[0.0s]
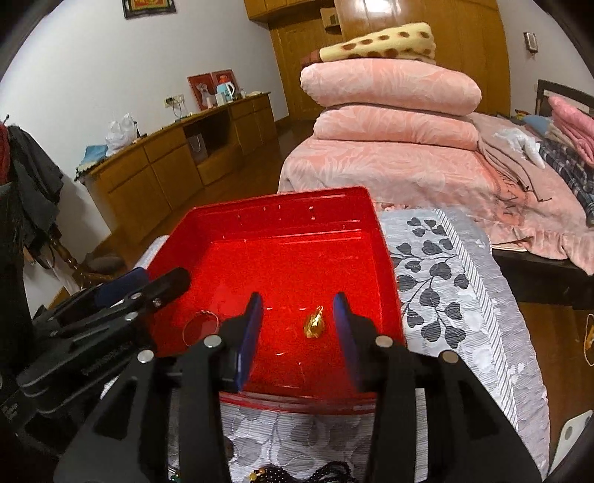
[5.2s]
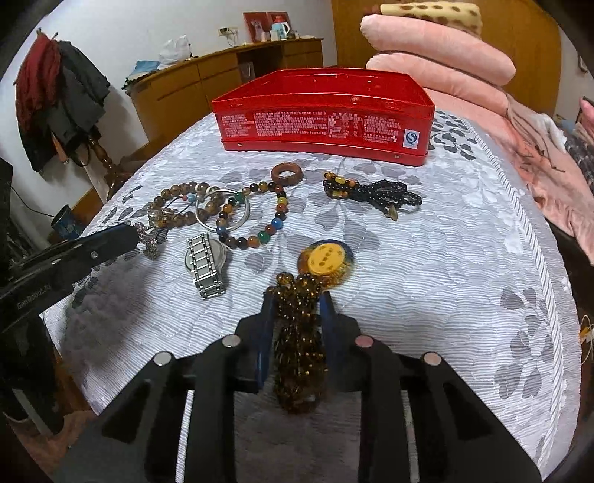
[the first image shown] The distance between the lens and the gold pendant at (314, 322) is 195 mm.
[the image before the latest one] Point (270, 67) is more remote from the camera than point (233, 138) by 816 mm.
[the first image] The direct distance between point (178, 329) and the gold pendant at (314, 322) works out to 159 mm.
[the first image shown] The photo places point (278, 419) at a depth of 144 mm.
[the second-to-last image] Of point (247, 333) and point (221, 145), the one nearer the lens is point (247, 333).
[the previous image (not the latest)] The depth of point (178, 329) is 225 mm.
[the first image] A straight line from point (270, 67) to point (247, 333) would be 3979 mm long.
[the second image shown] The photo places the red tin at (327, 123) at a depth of 201 mm.
